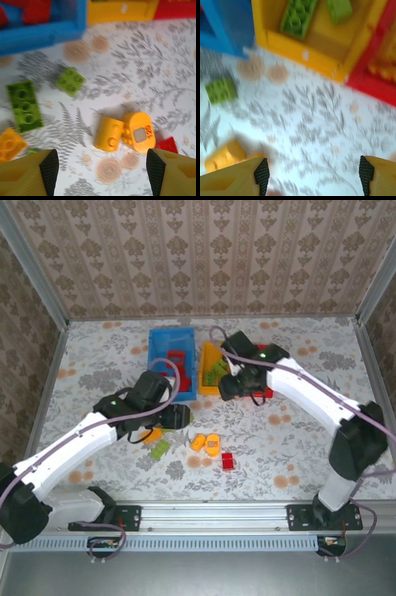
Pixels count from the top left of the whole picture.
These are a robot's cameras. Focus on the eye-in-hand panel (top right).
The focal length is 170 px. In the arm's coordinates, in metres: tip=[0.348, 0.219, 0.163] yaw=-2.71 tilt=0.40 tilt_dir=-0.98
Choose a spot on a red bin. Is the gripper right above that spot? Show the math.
Red bin: pixel (387, 95)
Where the gripper would land: (319, 122)
Gap right in the picture ≈ 0.079 m
Gap up in the picture ≈ 0.037 m
Picture right, in the arm's axes = (cos(yaw), sin(yaw)) = (cos(-2.71), sin(-2.71)) = (-0.908, -0.418)
Picture up, in the arm's axes = (-sin(yaw), cos(yaw)) = (0.418, -0.908)
Move = gap right · picture right + gap up · picture up = 0.079 · (-0.908, -0.418) + 0.037 · (0.418, -0.908) = (-0.056, -0.067) m
New position = tip + move = (0.348, 0.219) + (-0.056, -0.067) = (0.292, 0.152) m
Distance to move = √((-0.056)² + (-0.067)²) = 0.087 m
Lined up (within 0.02 m)? 0.087 ≥ 0.02, so no
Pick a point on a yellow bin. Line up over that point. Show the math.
Yellow bin: pixel (303, 52)
Where the gripper would land: (319, 122)
Gap right in the picture ≈ -0.018 m
Gap up in the picture ≈ 0.090 m
Picture right, in the arm's axes = (cos(yaw), sin(yaw)) = (cos(-2.71), sin(-2.71)) = (-0.908, -0.418)
Picture up, in the arm's axes = (-sin(yaw), cos(yaw)) = (0.418, -0.908)
Move = gap right · picture right + gap up · picture up = -0.018 · (-0.908, -0.418) + 0.090 · (0.418, -0.908) = (0.054, -0.074) m
New position = tip + move = (0.348, 0.219) + (0.054, -0.074) = (0.402, 0.145) m
Distance to move = √(0.054² + (-0.074)²) = 0.092 m
Lined up before moving (within 0.02 m)? 0.092 ≥ 0.02, so no
